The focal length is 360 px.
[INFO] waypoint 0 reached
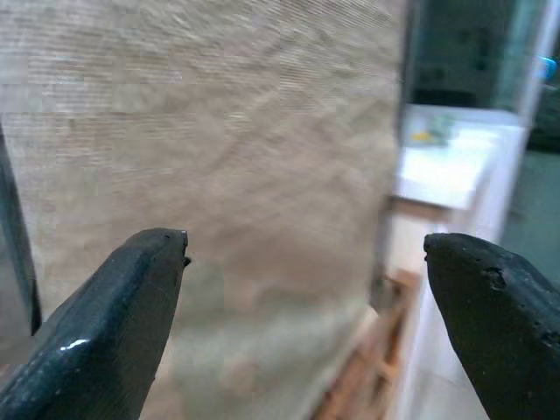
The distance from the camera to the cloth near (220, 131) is 15.3 centimeters.
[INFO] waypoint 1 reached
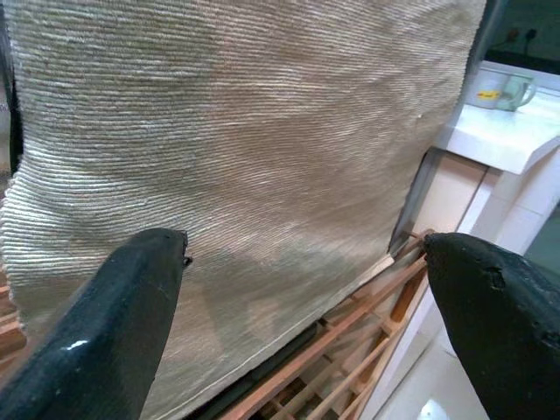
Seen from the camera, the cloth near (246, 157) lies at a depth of 16.0 centimeters.
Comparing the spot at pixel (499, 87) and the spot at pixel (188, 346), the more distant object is the spot at pixel (499, 87).
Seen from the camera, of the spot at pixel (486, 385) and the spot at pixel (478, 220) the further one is the spot at pixel (478, 220).
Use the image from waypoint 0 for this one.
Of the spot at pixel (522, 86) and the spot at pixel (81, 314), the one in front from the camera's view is the spot at pixel (81, 314).
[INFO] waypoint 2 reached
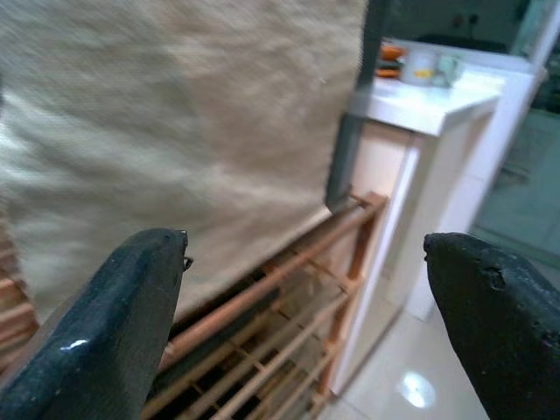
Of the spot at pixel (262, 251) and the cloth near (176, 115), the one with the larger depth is the spot at pixel (262, 251).
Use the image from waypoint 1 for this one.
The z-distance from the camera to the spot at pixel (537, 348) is 6.0 centimeters.
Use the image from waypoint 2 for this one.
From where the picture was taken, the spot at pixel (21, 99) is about 17.0 centimeters away.
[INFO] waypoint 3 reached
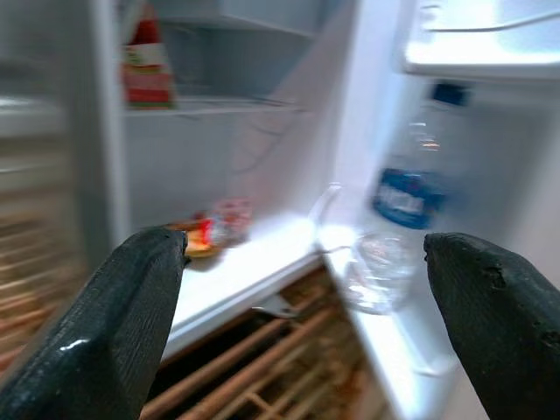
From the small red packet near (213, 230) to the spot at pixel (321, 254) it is 14.7 centimeters.
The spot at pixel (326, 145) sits 54.5 centimeters from the camera.
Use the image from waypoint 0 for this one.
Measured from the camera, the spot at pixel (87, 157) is 12.0 centimeters away.
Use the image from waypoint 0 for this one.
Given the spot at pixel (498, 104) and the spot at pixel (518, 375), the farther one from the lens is the spot at pixel (498, 104).
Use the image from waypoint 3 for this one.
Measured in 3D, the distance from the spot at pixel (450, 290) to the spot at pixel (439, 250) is 1.2 centimeters.
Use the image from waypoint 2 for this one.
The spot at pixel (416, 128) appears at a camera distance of 54.2 centimeters.
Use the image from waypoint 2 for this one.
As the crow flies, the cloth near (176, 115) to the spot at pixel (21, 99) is 8.1 centimeters.
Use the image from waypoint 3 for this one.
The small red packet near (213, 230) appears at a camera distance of 47.3 centimeters.
